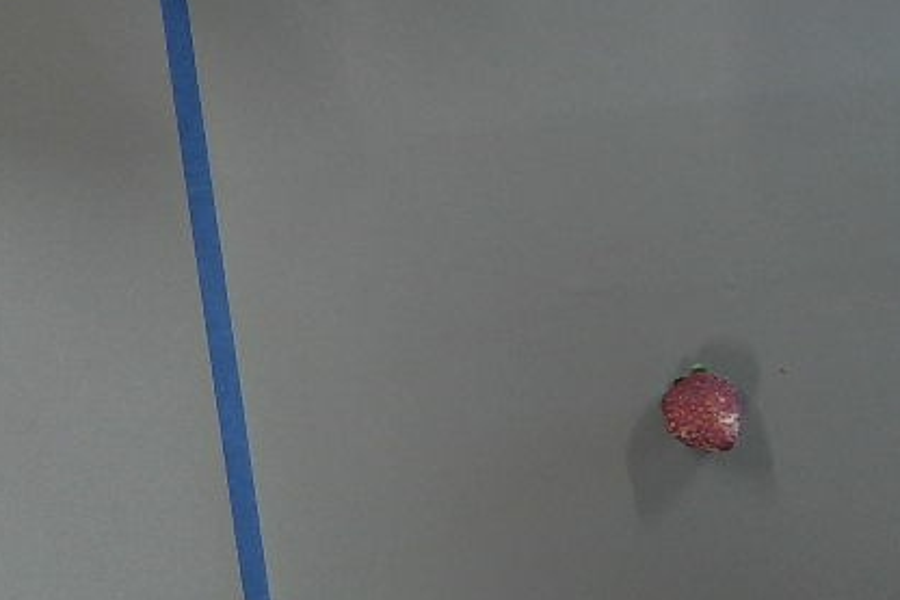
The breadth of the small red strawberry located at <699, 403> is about 1.2 inches.
